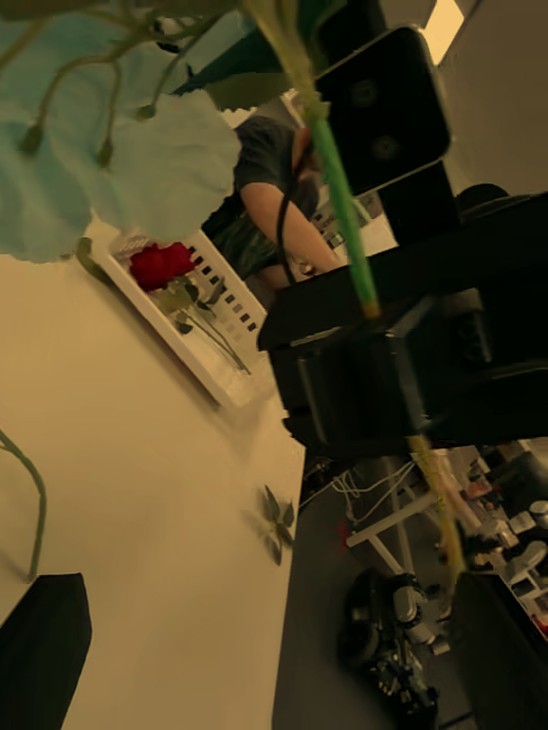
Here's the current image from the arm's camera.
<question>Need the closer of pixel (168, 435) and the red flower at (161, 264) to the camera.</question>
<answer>pixel (168, 435)</answer>
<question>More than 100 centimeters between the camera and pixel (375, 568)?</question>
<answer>Yes.</answer>
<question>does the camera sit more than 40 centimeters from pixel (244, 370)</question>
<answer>Yes.</answer>
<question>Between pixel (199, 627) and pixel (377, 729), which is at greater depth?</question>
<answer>pixel (377, 729)</answer>
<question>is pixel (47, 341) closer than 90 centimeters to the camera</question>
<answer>Yes.</answer>
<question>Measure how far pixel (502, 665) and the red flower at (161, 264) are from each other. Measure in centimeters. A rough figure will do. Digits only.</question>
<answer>74</answer>
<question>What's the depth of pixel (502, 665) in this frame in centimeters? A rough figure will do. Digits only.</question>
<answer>8</answer>
